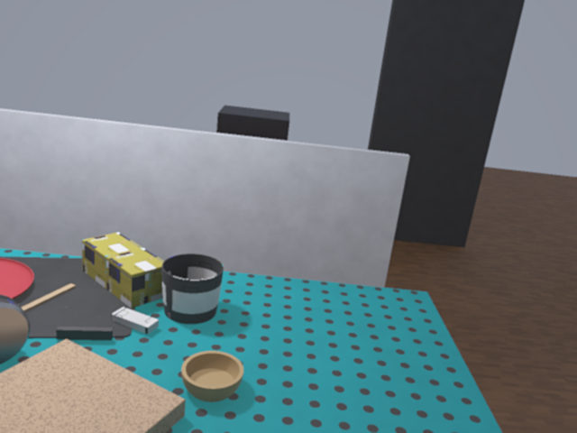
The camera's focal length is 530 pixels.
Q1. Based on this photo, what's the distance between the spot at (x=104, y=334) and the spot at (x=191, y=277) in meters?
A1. roughly 0.174 m

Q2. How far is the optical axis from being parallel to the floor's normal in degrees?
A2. roughly 71°

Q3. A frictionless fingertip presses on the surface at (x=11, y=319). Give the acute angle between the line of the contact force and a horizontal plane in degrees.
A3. roughly 0°

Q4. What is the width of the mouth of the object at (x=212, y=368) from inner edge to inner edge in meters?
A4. roughly 0.065 m

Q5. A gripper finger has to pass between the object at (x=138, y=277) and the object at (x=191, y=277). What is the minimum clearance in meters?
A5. roughly 0.007 m

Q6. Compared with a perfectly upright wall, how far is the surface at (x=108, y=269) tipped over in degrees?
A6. roughly 0°

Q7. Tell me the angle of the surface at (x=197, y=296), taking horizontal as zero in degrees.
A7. roughly 86°

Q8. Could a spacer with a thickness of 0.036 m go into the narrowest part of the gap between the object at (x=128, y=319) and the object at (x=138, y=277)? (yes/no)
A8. no

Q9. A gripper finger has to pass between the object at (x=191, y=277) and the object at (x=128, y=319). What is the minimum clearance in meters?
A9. roughly 0.027 m

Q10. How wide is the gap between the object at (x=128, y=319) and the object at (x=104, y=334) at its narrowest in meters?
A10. roughly 0.030 m

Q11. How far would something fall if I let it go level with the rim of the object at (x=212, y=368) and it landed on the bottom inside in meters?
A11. roughly 0.020 m

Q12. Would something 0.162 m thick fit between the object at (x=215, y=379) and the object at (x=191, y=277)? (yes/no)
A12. no

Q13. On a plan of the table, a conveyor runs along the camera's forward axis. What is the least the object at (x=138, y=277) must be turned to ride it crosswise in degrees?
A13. roughly 44°

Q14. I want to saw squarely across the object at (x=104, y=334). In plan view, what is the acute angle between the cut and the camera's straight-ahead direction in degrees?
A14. roughly 8°

